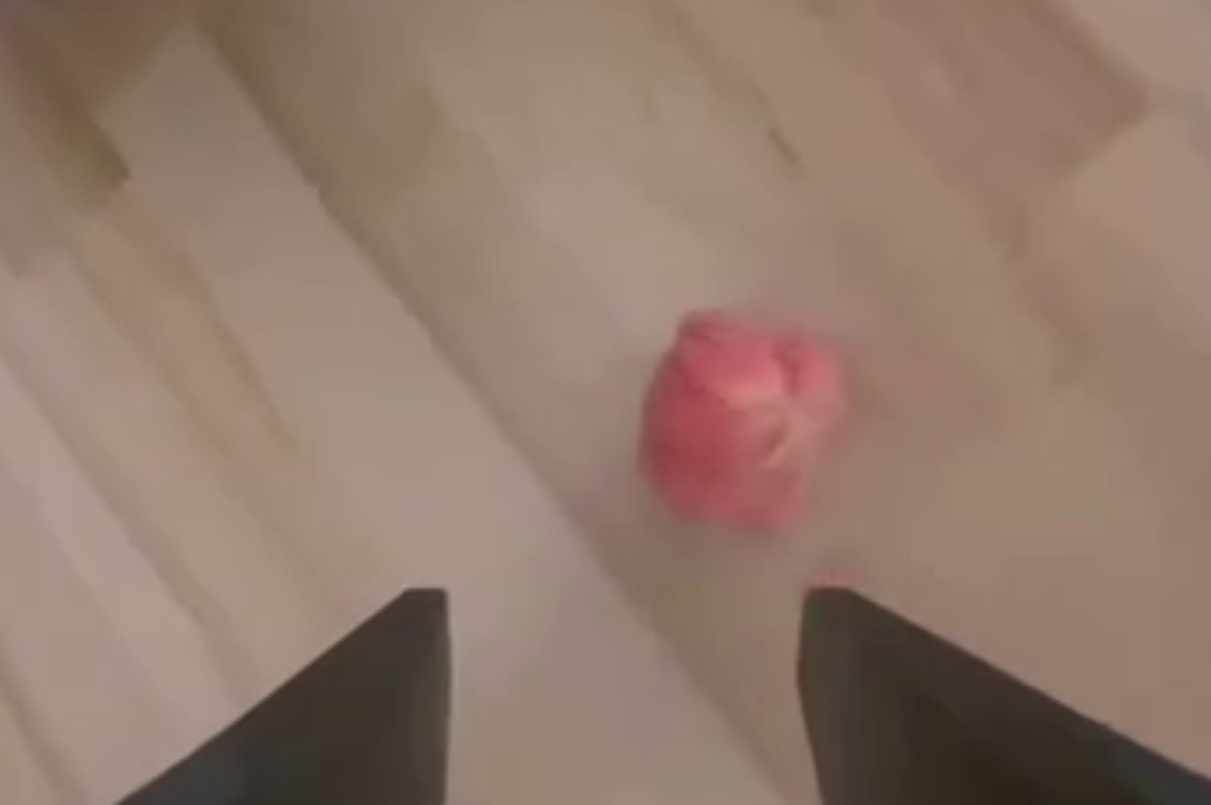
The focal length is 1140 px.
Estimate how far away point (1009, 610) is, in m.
0.15
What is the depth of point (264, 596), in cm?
17.6
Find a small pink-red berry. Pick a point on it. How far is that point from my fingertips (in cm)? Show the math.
Where the fingertips would meet: pixel (645, 626), depth ≈ 10.9 cm
Small pink-red berry: pixel (743, 421), depth ≈ 14.7 cm
Forward = object depth - fingertip depth = 14.7 - 10.9 = 3.8 cm
Right of the fingertips ≈ 1.6 cm
Down from the fingertips ≈ -2.0 cm
Total distance = √(forward² + right² + down²) = √(3.8² + 1.6² + (-2.0)²) = 4.6 cm
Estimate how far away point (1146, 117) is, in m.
0.15
